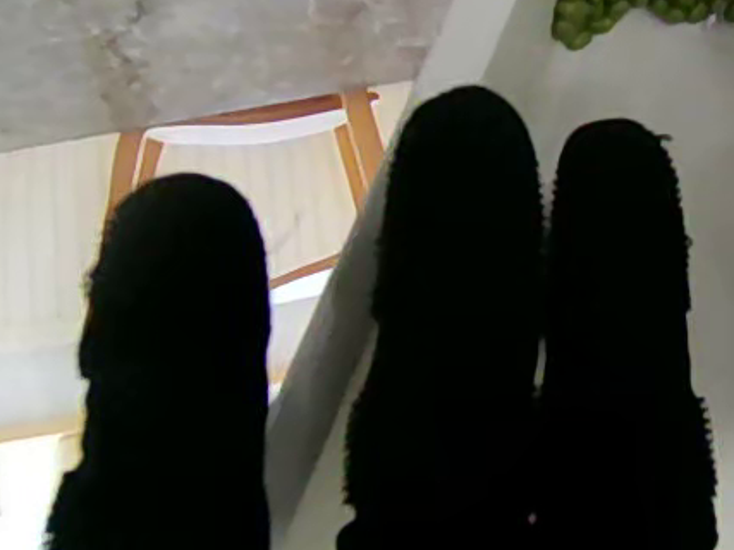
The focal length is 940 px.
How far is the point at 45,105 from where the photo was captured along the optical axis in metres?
0.596

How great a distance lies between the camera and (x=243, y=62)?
573mm

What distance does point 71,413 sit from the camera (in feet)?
1.940

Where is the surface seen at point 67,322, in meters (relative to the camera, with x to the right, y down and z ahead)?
(-0.163, 0.025, 0.612)

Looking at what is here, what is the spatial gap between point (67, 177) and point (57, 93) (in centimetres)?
7.8

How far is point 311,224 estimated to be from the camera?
2.002 ft

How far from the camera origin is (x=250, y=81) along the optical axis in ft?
1.956

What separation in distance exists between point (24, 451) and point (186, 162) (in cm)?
19.2

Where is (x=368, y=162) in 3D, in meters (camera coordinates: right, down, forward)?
(0.004, -0.072, 0.618)

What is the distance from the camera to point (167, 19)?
0.514 meters

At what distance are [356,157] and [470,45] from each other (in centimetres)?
46.8

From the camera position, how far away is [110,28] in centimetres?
51.6

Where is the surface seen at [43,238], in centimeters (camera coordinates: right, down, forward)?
(-18.3, -2.4, 63.2)

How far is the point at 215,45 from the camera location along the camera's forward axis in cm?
54.5

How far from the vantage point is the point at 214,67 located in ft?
1.886
